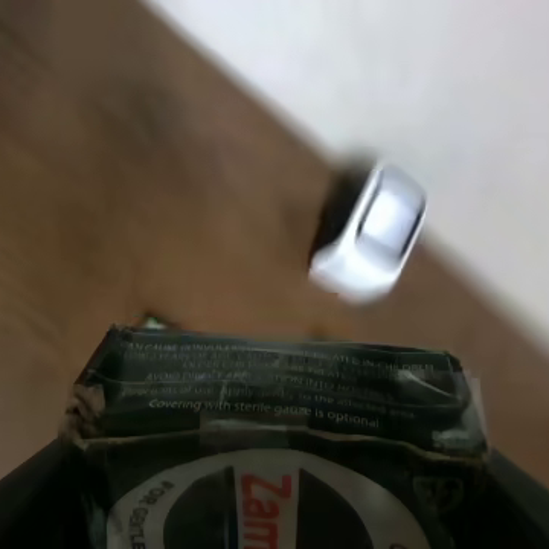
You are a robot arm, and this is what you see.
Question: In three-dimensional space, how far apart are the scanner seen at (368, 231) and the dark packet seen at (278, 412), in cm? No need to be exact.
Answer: 46

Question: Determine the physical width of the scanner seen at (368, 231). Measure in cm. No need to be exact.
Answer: 11

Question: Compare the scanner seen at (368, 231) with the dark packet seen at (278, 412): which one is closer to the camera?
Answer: dark packet

